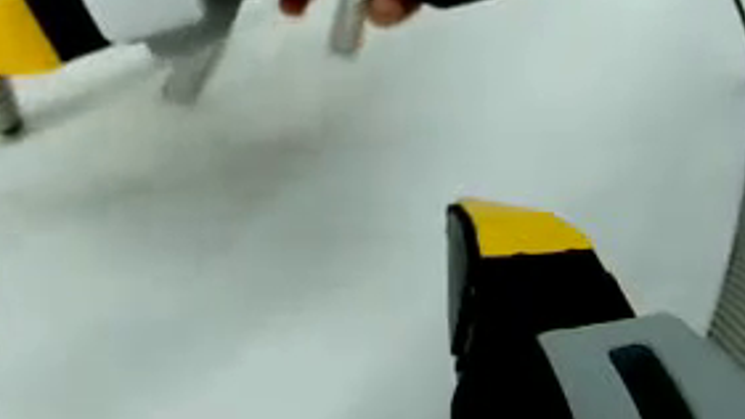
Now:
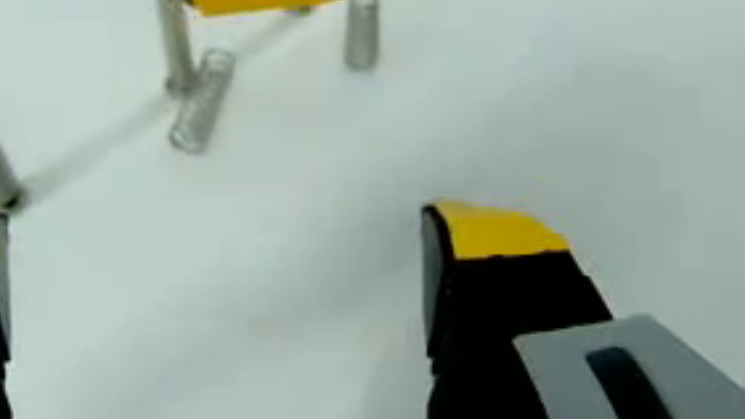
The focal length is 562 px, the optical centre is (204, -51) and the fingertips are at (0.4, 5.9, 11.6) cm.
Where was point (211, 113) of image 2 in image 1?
[202, 77]
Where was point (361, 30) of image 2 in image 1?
[347, 19]
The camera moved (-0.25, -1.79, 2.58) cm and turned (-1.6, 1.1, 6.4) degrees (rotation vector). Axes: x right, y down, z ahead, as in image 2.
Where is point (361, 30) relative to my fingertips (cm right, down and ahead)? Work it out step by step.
Match in image 1: (347, 19)
Lens distortion: small
Without the rotation = (347, 19) rotated by (1.6, -1.1, -6.4) degrees = (341, -13)
Shift in y = -13 − 30 = -43 px
Pixels from centre = -13 − (-51) = 38 px
Depth = (focal length × move down − pixels from centre × move ahead) ÷ shift = (562 × (-1.79) − 38 × 2.58) ÷ (-43) = (-1005.98 − 98.04) ÷ (-43) = -1104.02 ÷ (-43) = 25.7 cm
Right of the camera ≈ 7.5 cm
Down from the camera ≈ 3.9 cm
From the fingertips = (right, down, depth) − fingertips = (7.5, 3.9, 25.7) − (0.4, 5.9, 11.6) = (7.1, -2.0, 14.1) cm
Is that point where the fingertips would close? no
